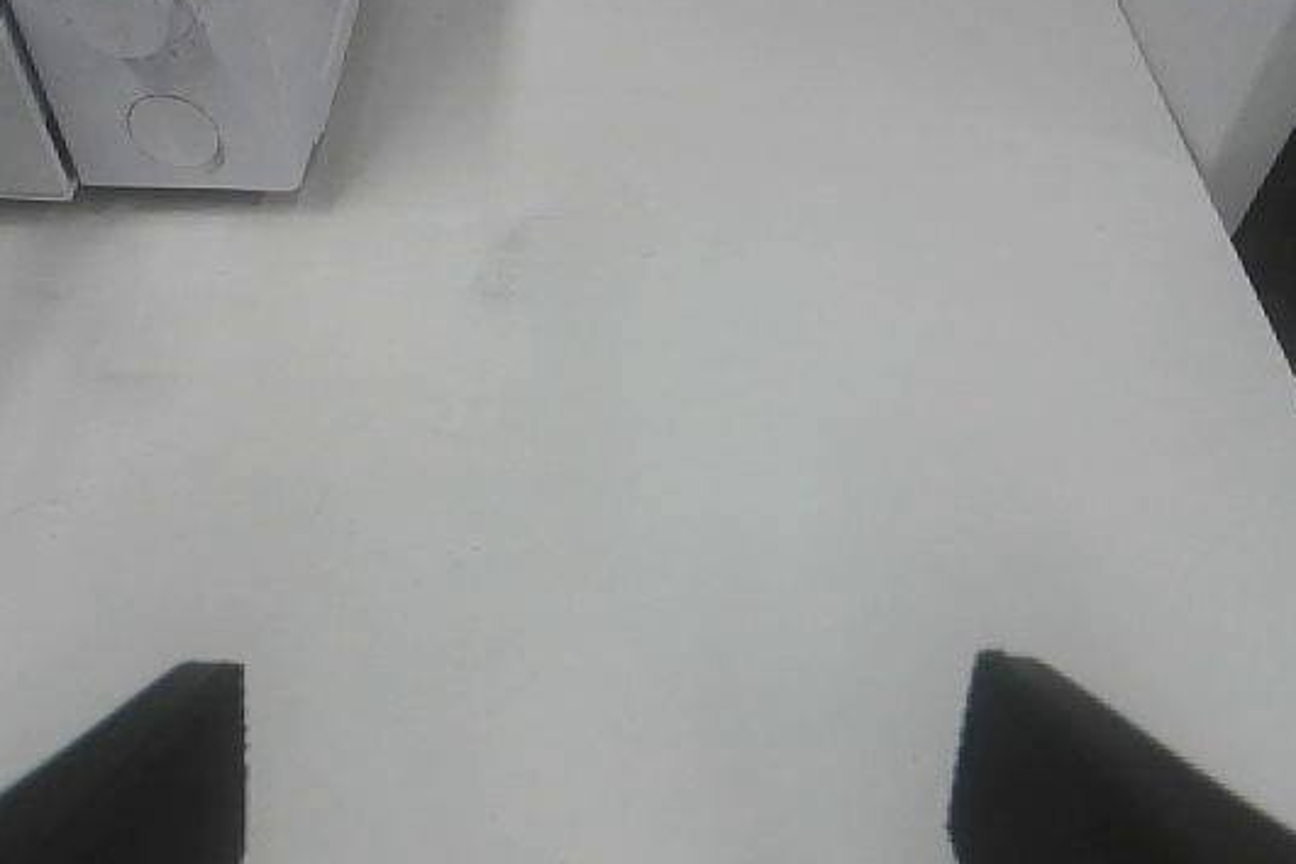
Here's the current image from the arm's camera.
**Which half of the photo could be discarded by mistake without losing the round button located at column 172, row 128, right or left?
(A) left
(B) right**
(B) right

**Scanning this image right to left, as in Arabic, would you reach the microwave located at column 30, row 42 after or before the centre?
(A) after
(B) before**
(A) after

